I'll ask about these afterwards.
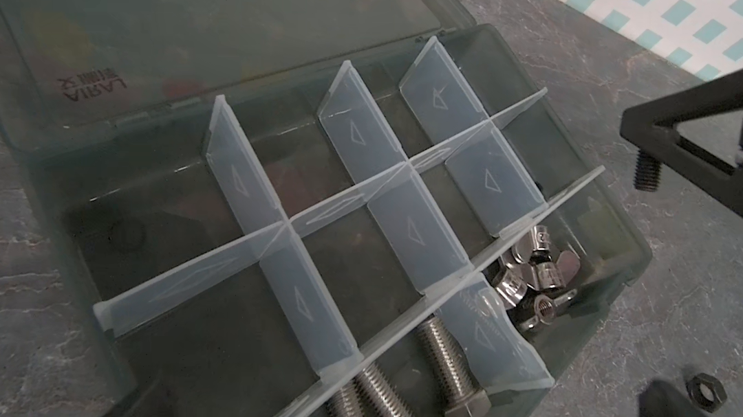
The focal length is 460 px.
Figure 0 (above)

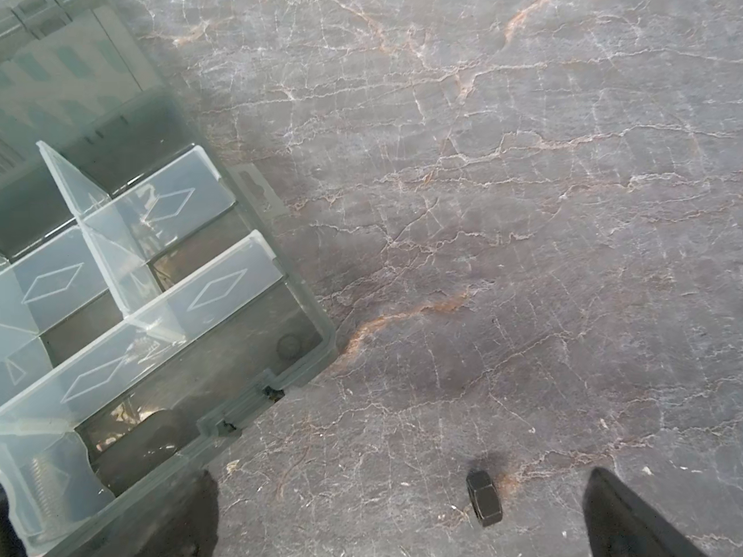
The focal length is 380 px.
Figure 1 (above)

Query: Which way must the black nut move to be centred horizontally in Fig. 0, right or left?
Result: left
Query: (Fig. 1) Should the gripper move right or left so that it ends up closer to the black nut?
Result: right
